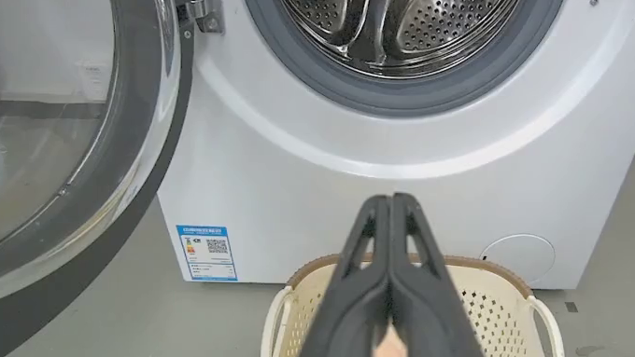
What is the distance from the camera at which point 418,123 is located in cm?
53.9

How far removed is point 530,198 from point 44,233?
1.664 ft

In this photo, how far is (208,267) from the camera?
2.302ft

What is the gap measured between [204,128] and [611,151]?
1.603ft

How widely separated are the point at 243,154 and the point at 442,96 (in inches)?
9.80

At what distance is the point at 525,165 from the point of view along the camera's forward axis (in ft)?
1.74

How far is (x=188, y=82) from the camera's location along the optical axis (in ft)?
1.59

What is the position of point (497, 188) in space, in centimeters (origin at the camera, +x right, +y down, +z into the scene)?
(22.8, 1.4, 55.5)

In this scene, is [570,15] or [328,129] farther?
[328,129]

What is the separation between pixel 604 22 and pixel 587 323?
17.82 inches

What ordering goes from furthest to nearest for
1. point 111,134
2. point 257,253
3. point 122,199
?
1. point 257,253
2. point 111,134
3. point 122,199

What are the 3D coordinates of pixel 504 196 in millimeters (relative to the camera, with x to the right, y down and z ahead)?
(240, 24, 560)

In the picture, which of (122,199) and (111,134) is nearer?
(122,199)

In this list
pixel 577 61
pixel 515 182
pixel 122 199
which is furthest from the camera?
pixel 515 182

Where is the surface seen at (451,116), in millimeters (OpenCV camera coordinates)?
(158, -75, 527)

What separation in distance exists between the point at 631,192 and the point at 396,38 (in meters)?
0.61

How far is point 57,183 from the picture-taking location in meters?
0.39

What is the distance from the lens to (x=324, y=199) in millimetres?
599

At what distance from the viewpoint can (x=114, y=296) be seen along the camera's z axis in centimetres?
76.2

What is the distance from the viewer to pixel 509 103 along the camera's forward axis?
0.51 metres

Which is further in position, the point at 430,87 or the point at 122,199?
the point at 430,87

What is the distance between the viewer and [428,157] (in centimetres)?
55.8

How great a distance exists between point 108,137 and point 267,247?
30.8cm
